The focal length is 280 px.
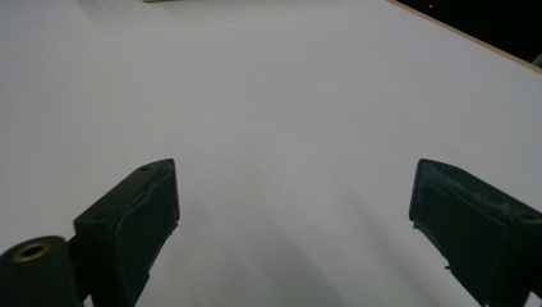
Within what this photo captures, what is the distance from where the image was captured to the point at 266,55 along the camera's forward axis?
251mm

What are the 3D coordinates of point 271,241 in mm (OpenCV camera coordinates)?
(1, 42, 131)

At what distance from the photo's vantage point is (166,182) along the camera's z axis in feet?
0.280

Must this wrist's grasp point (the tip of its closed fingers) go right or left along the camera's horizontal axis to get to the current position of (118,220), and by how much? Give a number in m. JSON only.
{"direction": "left", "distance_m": 0.042}

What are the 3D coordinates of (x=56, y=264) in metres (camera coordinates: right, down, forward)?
(-0.041, 0.021, 0.053)

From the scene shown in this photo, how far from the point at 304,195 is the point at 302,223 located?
1.8 cm

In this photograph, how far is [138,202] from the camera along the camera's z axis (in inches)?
2.72

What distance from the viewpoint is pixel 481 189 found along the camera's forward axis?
2.86 inches

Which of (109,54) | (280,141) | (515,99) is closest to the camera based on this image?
(280,141)

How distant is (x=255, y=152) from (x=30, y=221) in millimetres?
111

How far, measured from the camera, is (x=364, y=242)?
139mm

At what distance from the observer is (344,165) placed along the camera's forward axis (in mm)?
172

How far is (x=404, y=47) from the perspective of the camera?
311mm

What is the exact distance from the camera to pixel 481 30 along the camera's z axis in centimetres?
148.5

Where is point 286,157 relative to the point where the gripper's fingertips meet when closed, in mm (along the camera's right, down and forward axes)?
(1, -4, 57)

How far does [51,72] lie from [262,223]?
0.180 m

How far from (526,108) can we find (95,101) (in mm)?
363

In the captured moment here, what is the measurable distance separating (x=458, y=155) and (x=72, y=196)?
0.780 feet

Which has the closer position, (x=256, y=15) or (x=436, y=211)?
(x=436, y=211)

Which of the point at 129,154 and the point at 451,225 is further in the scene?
the point at 129,154

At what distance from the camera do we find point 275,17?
1.031ft

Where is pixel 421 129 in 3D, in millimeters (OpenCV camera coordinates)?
(115, -18, 211)

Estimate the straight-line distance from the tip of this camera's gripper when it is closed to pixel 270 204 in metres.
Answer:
0.039

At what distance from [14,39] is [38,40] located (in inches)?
0.59

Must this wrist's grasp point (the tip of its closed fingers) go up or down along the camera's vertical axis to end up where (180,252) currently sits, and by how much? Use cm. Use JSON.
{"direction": "down", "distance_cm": 3.7}

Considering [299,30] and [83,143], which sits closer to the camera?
[83,143]

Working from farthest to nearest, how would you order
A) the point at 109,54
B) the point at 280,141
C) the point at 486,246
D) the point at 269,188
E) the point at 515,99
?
the point at 515,99 > the point at 109,54 > the point at 280,141 > the point at 269,188 > the point at 486,246
